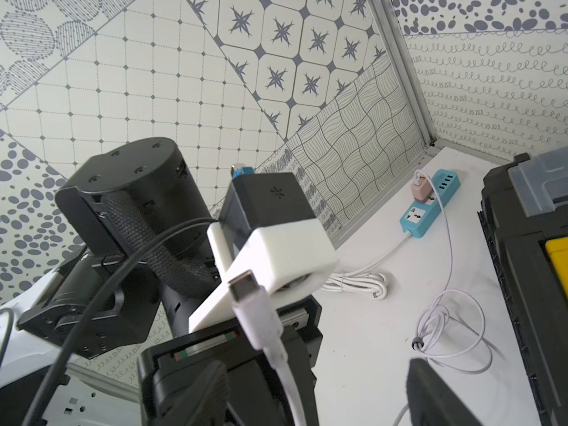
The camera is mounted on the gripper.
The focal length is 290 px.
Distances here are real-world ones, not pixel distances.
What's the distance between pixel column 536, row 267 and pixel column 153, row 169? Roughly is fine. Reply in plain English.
I get 36 cm.

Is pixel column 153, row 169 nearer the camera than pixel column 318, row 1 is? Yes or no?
Yes

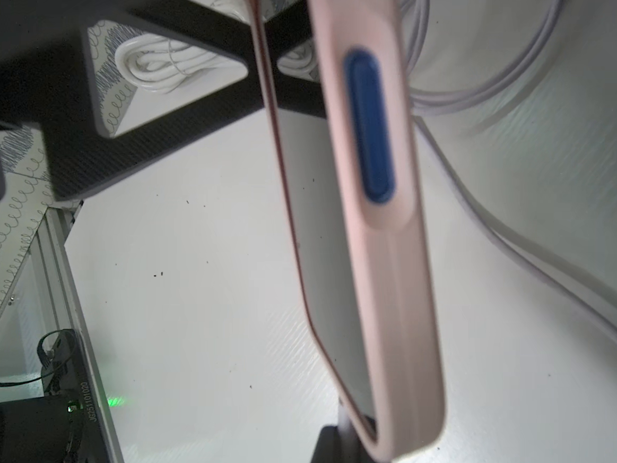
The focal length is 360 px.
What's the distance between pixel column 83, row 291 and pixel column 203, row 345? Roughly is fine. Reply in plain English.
I get 24 cm.

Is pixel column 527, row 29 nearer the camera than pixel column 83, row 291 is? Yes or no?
Yes

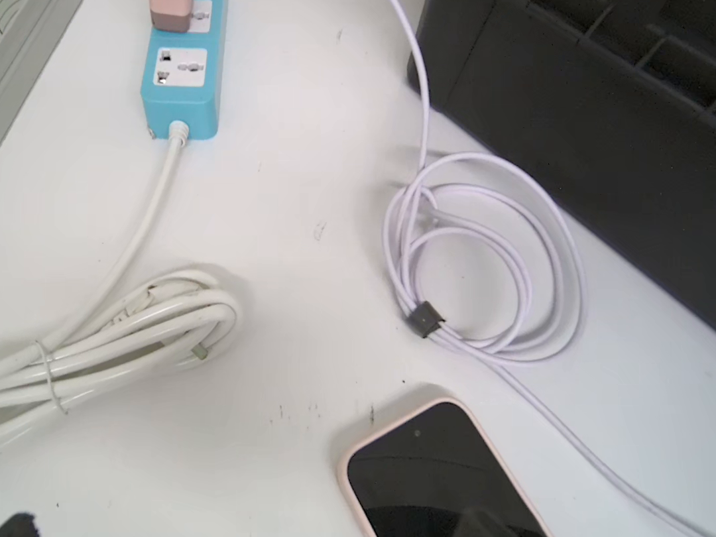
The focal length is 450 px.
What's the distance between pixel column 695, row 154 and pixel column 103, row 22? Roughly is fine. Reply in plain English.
I get 40 cm.

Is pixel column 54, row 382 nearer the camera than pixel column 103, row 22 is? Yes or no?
Yes

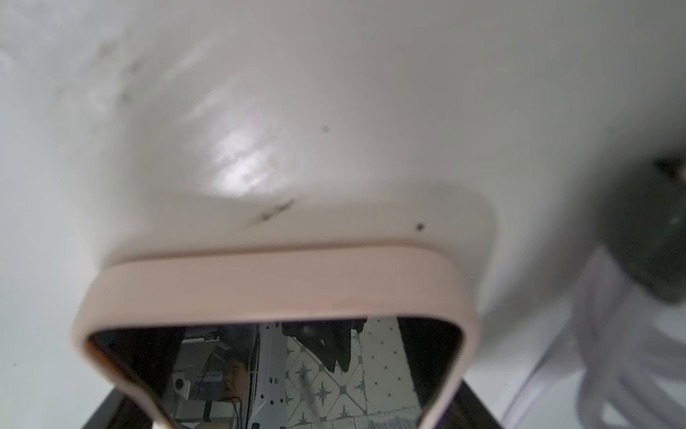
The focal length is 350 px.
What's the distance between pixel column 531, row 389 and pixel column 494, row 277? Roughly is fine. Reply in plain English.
I get 5 cm.

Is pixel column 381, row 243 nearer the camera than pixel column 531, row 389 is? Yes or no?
Yes

